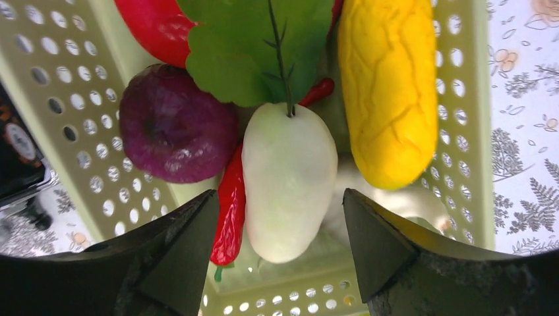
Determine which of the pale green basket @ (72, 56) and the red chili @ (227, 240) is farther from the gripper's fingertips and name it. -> the pale green basket
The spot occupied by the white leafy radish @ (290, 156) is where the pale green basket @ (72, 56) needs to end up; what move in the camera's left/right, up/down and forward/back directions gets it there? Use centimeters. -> 12.4cm to the right, then 5.7cm down, then 0.7cm back
